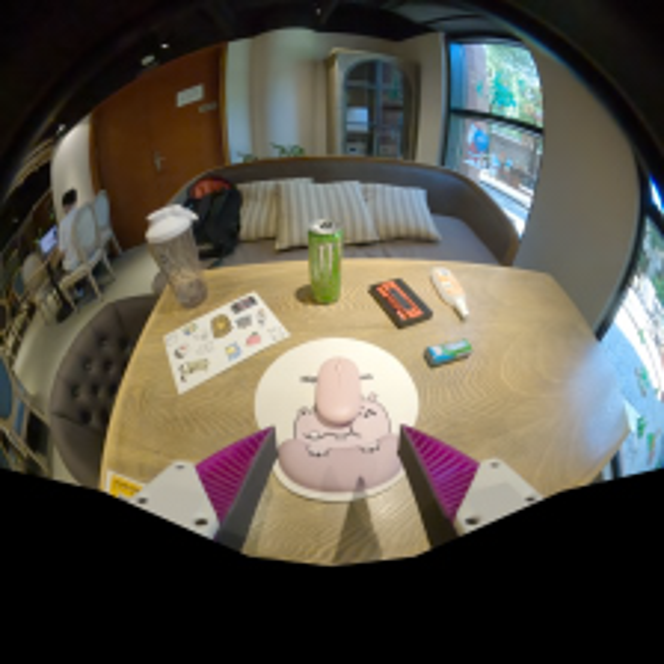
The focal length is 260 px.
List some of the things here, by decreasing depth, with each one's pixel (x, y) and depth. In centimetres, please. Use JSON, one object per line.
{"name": "striped pillow", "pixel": [259, 217], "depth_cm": 117.2}
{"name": "black backpack", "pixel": [217, 203], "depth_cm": 114.6}
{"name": "striped pillow", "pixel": [342, 203], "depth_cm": 113.3}
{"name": "striped pillow", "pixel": [398, 211], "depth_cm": 112.3}
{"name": "white glue bottle", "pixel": [446, 286], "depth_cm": 50.5}
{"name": "white sticker sheet", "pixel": [217, 342], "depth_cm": 42.8}
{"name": "green drink can", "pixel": [324, 238], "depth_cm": 39.5}
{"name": "small blue green battery", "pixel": [446, 354], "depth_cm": 38.4}
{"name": "clear plastic shaker bottle", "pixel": [170, 241], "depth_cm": 37.1}
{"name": "pink computer mouse", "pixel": [339, 383], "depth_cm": 36.5}
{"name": "round mouse pad", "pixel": [354, 463], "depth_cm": 27.5}

